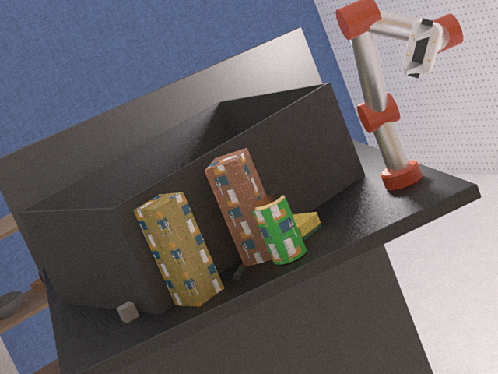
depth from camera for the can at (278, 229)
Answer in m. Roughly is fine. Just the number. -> 1.9
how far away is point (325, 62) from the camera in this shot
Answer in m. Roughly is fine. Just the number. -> 5.4
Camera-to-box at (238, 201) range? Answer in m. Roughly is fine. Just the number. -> 1.9
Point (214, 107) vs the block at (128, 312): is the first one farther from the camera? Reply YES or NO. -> YES
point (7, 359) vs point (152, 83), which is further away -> point (152, 83)
